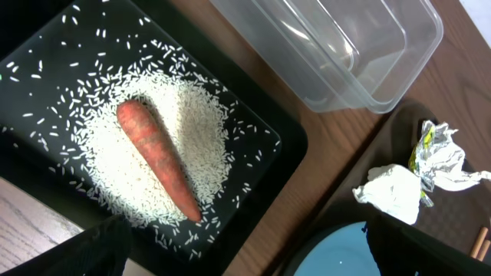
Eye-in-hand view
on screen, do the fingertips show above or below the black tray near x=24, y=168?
Below.
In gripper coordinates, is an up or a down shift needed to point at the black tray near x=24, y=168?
Down.
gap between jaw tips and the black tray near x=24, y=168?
21.4cm.
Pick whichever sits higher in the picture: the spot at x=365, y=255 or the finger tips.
The finger tips.
